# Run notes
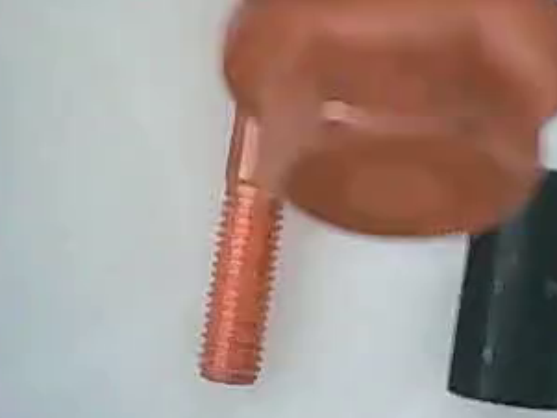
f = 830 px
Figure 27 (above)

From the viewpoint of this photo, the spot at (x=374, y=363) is 27.7 centimeters away.
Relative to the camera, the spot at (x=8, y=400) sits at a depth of 27.2 centimeters.
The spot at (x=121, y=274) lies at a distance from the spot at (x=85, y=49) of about 7.4 centimeters.
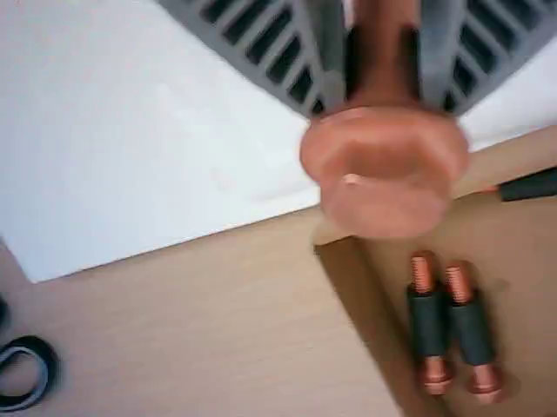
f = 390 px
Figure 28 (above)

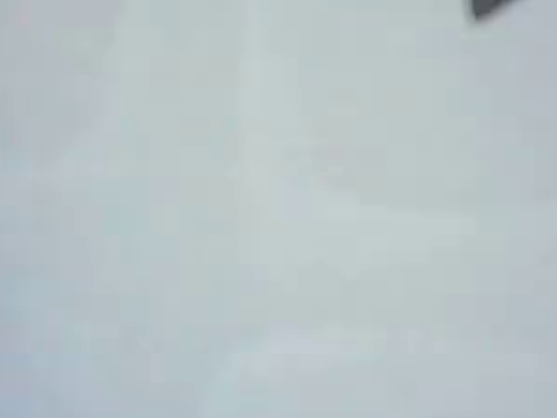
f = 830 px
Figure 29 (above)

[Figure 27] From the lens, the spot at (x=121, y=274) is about 27.0 centimeters away.
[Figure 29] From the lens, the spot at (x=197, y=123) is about 24.7 centimeters away.
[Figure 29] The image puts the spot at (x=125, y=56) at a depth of 24.1 centimeters.
